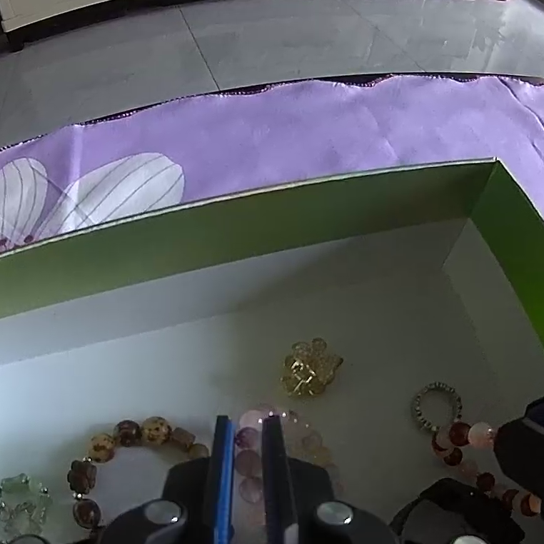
[request] Find the depth of the gold charm.
[reply] 17.3 cm
[request] For a two-finger grasp, how wide is the gold charm?
[reply] 2.1 cm
